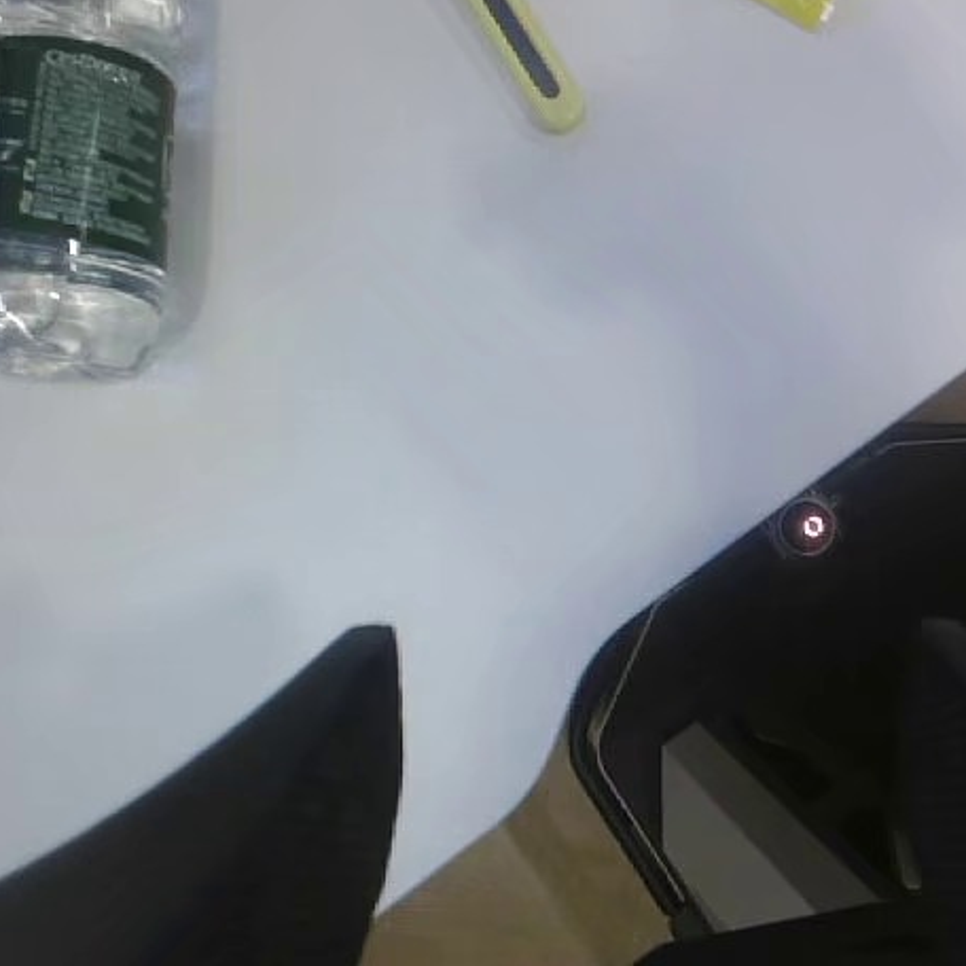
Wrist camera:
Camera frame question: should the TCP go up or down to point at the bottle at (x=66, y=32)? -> up
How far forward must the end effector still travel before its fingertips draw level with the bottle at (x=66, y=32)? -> 0.185 metres
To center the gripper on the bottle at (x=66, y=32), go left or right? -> left
